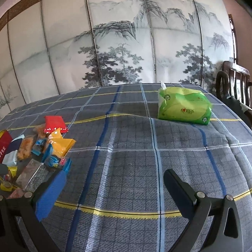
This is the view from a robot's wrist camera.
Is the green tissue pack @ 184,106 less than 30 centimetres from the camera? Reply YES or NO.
YES

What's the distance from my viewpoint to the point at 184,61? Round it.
88 centimetres

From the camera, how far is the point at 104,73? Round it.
95 centimetres

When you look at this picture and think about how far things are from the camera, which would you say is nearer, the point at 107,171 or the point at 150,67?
the point at 107,171

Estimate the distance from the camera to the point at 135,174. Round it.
16 centimetres

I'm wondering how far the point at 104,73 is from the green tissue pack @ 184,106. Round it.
88 centimetres

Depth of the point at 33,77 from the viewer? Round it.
92 centimetres

